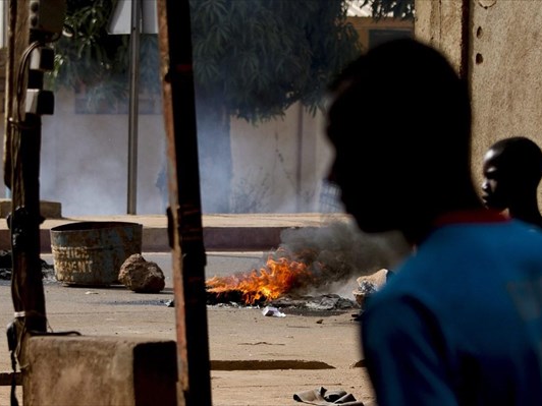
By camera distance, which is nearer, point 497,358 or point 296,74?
point 497,358

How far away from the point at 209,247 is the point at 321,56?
12.0 metres

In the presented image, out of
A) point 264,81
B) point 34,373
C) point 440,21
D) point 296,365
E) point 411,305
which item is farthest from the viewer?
point 264,81

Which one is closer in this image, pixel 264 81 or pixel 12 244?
pixel 12 244

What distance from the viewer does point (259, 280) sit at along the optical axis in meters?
15.9

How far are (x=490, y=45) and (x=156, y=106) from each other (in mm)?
23157

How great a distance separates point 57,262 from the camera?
57.1ft

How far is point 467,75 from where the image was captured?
13727mm

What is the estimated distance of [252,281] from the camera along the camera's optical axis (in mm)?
15934

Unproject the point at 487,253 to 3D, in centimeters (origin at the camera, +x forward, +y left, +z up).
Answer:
(256, -27, -6)

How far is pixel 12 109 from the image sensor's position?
24.1ft

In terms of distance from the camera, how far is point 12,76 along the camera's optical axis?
7410 millimetres

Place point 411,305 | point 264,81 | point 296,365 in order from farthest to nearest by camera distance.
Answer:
point 264,81 → point 296,365 → point 411,305

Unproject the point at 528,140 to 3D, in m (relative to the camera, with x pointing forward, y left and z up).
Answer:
(7.21, -0.91, 0.22)

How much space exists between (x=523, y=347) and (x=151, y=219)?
23338mm

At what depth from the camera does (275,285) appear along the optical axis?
15846 mm

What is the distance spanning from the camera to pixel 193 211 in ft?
18.6

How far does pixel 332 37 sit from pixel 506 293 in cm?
3233

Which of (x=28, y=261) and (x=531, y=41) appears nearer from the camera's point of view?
(x=28, y=261)

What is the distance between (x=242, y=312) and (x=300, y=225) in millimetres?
10397

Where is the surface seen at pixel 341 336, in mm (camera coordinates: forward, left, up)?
(12851, -445, -839)

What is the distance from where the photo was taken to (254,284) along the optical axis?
15.8m

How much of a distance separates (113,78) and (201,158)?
235 cm
